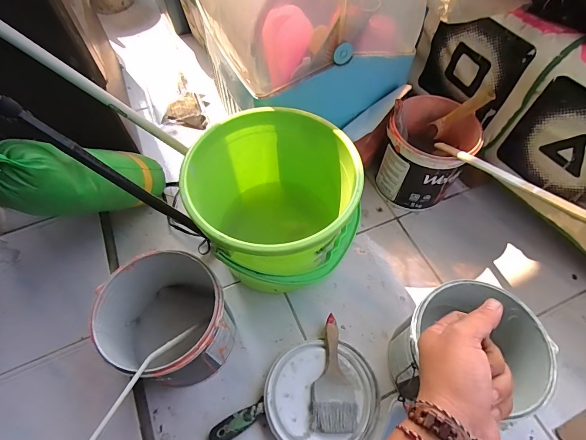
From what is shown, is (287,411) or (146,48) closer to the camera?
(287,411)

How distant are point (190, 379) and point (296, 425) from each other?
18.8cm

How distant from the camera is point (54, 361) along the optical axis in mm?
571

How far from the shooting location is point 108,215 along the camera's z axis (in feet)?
2.544

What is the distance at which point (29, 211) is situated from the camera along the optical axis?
536 millimetres

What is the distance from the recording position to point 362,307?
667 mm

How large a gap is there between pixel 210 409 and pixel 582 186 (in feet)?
2.454

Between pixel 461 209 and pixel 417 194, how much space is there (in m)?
0.136

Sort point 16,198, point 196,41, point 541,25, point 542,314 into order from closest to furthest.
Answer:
point 16,198, point 541,25, point 542,314, point 196,41

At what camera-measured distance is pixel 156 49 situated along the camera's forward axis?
1.227 meters

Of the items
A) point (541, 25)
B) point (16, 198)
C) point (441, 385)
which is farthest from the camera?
point (541, 25)

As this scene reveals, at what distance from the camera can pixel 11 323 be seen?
74.9 centimetres

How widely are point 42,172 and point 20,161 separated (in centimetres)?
2.8

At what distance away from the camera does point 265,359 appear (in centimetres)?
62.3

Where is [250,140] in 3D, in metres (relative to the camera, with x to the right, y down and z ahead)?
(-0.081, -0.150, 0.639)

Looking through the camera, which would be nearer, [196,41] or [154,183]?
[154,183]

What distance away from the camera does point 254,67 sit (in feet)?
2.045

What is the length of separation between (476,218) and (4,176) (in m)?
0.883

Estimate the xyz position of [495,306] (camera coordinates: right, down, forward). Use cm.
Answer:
(17.0, 7.3, 28.5)

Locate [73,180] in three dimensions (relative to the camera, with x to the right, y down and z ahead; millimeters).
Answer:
(-351, -64, 544)

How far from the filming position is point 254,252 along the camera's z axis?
46.6cm

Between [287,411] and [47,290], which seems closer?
[287,411]

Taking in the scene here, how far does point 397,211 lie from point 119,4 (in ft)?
4.543
